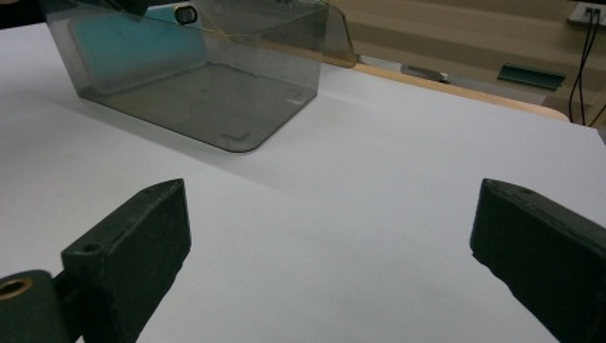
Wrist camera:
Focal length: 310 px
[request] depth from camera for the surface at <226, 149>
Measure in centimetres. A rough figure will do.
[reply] 27 centimetres
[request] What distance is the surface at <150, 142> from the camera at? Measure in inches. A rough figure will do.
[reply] 11 inches
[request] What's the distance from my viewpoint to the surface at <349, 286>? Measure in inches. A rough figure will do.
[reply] 7 inches
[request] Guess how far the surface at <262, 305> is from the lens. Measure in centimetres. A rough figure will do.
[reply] 16 centimetres
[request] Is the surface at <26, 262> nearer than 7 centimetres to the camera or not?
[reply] no
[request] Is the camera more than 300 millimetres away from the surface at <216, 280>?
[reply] no
